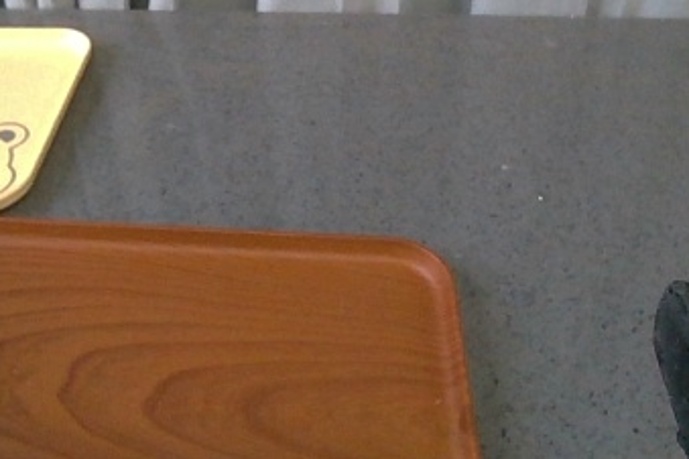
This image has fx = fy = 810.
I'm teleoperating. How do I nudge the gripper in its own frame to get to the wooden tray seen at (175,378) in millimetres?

left: 46 / down: 229 / forward: 195

